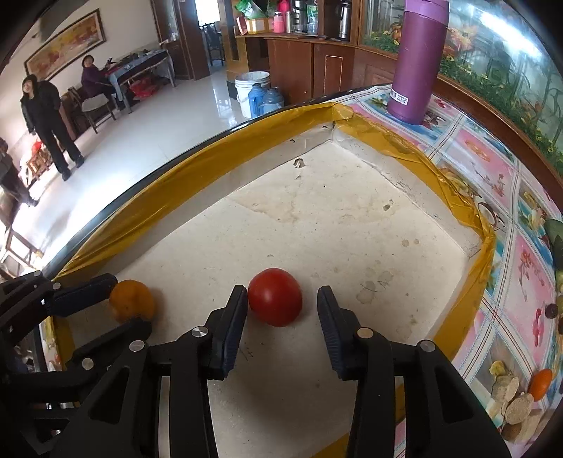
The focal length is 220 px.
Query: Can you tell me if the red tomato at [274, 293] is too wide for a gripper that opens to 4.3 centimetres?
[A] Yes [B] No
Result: B
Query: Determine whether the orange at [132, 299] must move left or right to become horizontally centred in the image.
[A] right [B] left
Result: A
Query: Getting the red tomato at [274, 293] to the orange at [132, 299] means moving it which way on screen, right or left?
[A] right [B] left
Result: B
